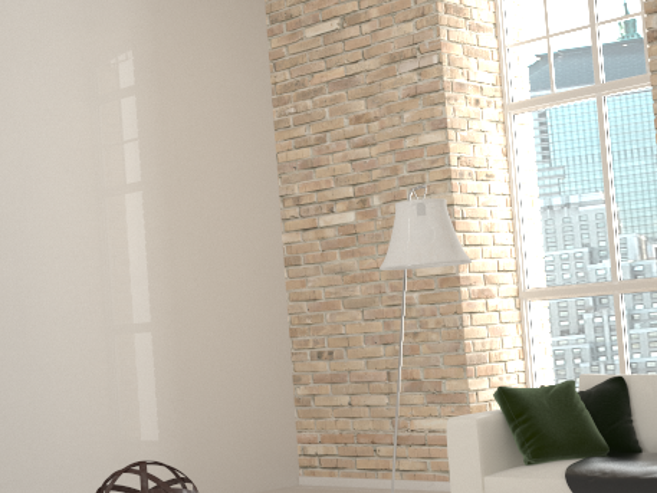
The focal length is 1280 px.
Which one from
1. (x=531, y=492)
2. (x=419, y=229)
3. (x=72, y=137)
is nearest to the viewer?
(x=531, y=492)

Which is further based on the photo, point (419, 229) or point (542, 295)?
point (542, 295)

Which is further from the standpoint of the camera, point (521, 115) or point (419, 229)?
point (521, 115)

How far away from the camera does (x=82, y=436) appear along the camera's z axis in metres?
7.85

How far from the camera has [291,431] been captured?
920 centimetres

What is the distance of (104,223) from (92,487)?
5.47 feet

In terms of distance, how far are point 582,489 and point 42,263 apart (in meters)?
3.85

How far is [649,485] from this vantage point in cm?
504

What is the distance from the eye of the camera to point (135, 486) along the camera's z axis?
8117 mm

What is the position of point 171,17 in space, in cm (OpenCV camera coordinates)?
(-107, -156, 874)

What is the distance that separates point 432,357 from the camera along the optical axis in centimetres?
842

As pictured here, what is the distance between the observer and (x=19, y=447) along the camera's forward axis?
750 cm

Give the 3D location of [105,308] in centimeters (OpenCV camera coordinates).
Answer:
(-142, 39, 808)

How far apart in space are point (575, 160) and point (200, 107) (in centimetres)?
256

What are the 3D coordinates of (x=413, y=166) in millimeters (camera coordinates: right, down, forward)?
(556, -531, 8520)

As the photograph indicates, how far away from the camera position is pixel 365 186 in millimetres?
8799

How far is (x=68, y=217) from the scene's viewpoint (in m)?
7.94

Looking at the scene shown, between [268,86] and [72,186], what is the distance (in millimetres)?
1982

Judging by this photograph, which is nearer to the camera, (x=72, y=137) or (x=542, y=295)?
(x=72, y=137)

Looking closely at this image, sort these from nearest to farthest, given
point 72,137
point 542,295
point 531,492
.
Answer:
point 531,492, point 72,137, point 542,295

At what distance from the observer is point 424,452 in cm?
846

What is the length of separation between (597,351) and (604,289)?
0.41m

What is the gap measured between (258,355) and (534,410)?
11.8 feet
